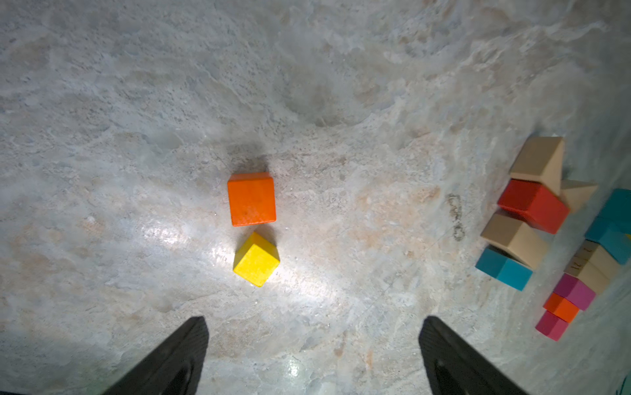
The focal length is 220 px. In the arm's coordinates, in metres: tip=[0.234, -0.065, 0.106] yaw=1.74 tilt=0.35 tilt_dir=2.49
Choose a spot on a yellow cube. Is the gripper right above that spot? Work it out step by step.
Yellow cube: pixel (255, 258)
Where the gripper would land: (281, 237)
Error right in the picture ≈ -0.022 m
Error up in the picture ≈ -0.003 m
Picture right, in the arm's axes = (cos(yaw), sin(yaw)) = (cos(1.74), sin(1.74)) = (-0.168, 0.986)
Picture up, in the arm's axes = (-sin(yaw), cos(yaw)) = (-0.986, -0.168)
Move = error right · picture right + error up · picture up = -0.022 · (-0.168, 0.986) + (-0.003) · (-0.986, -0.168) = (0.007, -0.021) m
New position = tip + move = (0.234, -0.065) + (0.007, -0.021) = (0.241, -0.086) m
Length of the move = √(0.007² + (-0.021)²) = 0.022 m
Lined up (within 0.02 m)? 0.022 ≥ 0.02, so no
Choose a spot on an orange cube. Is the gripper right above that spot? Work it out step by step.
Orange cube: pixel (251, 198)
Where the gripper would land: (281, 237)
Error right in the picture ≈ -0.023 m
Error up in the picture ≈ 0.040 m
Picture right, in the arm's axes = (cos(yaw), sin(yaw)) = (cos(1.74), sin(1.74)) = (-0.168, 0.986)
Picture up, in the arm's axes = (-sin(yaw), cos(yaw)) = (-0.986, -0.168)
Move = error right · picture right + error up · picture up = -0.023 · (-0.168, 0.986) + 0.040 · (-0.986, -0.168) = (-0.036, -0.029) m
New position = tip + move = (0.234, -0.065) + (-0.036, -0.029) = (0.198, -0.094) m
Length of the move = √((-0.036)² + (-0.029)²) = 0.046 m
Lined up (within 0.02 m)? 0.046 ≥ 0.02, so no
